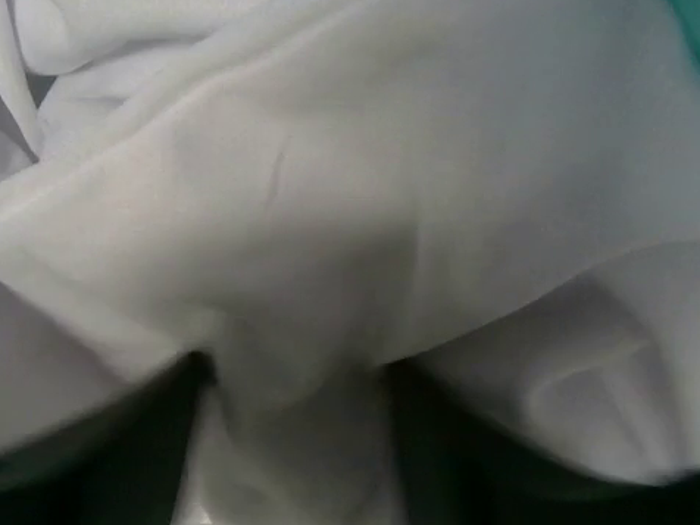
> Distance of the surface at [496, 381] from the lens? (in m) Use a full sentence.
From the lens, the surface at [496, 381] is about 0.126 m away.
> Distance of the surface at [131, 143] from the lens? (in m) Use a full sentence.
From the lens, the surface at [131, 143] is about 0.114 m away.
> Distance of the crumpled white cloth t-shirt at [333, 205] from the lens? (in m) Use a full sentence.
From the lens, the crumpled white cloth t-shirt at [333, 205] is about 0.113 m away.
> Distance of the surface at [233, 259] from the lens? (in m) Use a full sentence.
From the lens, the surface at [233, 259] is about 0.118 m away.
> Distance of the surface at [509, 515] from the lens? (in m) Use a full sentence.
From the lens, the surface at [509, 515] is about 0.060 m away.
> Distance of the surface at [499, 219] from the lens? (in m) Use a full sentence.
From the lens, the surface at [499, 219] is about 0.111 m away.
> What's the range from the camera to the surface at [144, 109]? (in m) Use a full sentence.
The distance between the lens and the surface at [144, 109] is 0.114 m.
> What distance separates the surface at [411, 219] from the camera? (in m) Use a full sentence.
The z-distance from the camera to the surface at [411, 219] is 0.114 m.
